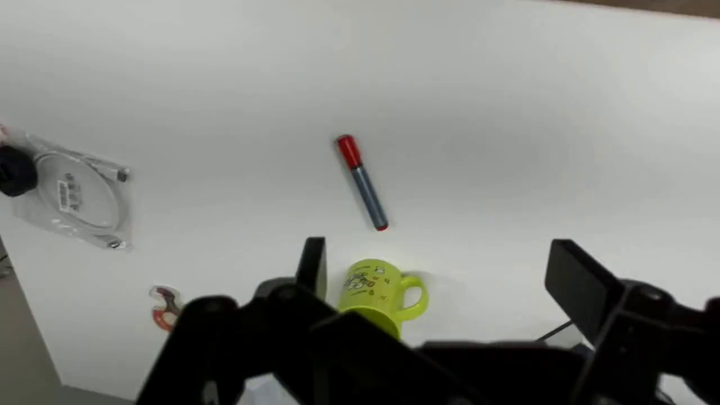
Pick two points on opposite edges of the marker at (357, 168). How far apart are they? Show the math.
Real size ~ 13.0 cm
Opposite edges: (342, 135), (385, 229)
Size in pixels = sqrt((385 - 342)**2 + (229 - 135)**2) = 103 px
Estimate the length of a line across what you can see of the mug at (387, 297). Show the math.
Real size ~ 10.8 cm
Opposite edges: (344, 277), (422, 314)
Size in pixels = sqrt((422 - 344)**2 + (314 - 277)**2) = 86 px
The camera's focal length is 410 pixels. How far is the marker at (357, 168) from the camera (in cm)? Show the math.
Distance from the camera = focal length * real size / size in pixels = 410 * 13.0 / 103 = 51.7 cm
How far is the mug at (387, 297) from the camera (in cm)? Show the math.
Distance from the camera = focal length * real size / size in pixels = 410 * 10.8 / 86 = 51.5 cm
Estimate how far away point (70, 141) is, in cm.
54.7
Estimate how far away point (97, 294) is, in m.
0.690
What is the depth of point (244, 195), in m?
0.547
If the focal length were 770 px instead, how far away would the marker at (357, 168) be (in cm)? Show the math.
Distance from the camera = focal length * real size / size in pixels = 770 * 13.0 / 103 = 97.2 cm
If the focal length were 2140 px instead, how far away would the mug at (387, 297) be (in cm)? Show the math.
Distance from the camera = focal length * real size / size in pixels = 2140 * 10.8 / 86 = 268.7 cm
